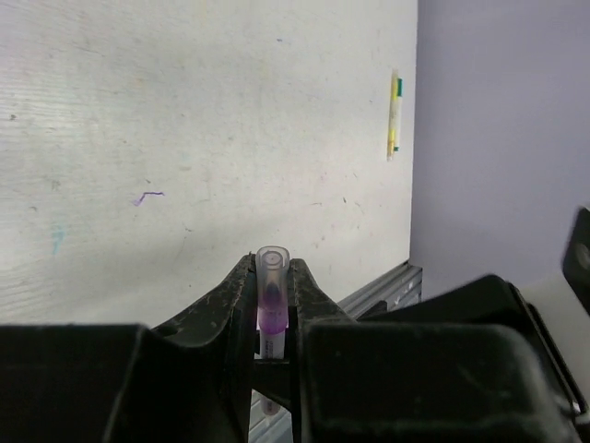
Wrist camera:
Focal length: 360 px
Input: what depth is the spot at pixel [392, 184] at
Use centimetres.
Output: 65.8
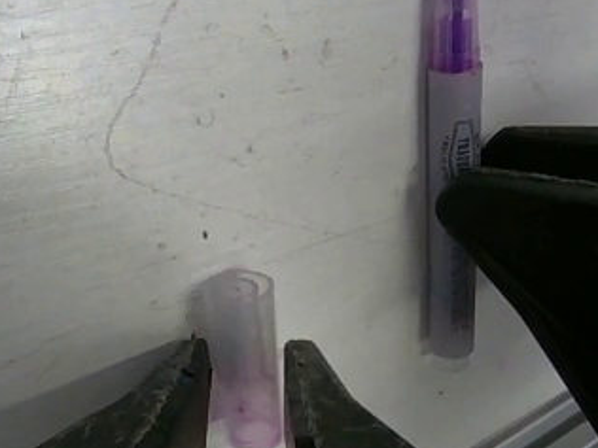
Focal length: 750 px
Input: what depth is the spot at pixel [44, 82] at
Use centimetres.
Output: 11.2
